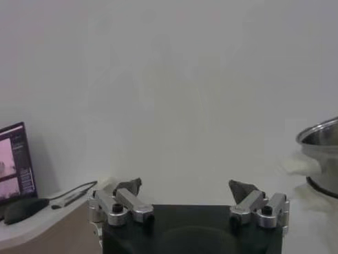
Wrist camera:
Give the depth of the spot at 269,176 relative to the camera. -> 64.1 cm
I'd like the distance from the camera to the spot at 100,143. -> 74.4 cm
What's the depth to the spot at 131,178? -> 72.7 cm
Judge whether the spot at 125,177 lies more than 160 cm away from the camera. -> No
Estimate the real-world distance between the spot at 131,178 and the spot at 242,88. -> 43.8 cm
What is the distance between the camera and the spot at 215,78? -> 66.2 cm
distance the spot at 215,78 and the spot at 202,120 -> 12.4 cm
